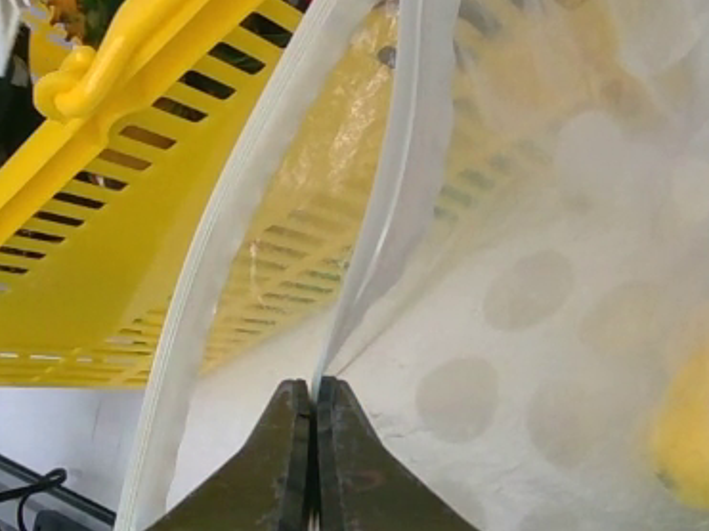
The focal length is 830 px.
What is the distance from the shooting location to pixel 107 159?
293 millimetres

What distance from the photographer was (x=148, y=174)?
30.8 cm

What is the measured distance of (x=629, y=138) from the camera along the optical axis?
1.066 ft

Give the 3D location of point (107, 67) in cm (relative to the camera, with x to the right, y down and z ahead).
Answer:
(-7.4, -5.9, 24.6)

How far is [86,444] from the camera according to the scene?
643 millimetres

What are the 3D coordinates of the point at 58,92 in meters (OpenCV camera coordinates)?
(-0.093, -0.054, 0.257)

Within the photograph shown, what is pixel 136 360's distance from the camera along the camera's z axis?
18.65 inches

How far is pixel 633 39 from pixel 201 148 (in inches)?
6.72

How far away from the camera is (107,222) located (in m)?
0.33

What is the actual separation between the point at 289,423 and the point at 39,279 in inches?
10.57

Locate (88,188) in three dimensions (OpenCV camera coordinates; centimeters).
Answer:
(-9.9, -2.9, 30.5)

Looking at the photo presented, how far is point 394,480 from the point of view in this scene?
0.320 ft

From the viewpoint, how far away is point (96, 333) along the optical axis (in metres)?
0.43

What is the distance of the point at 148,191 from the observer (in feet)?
1.05
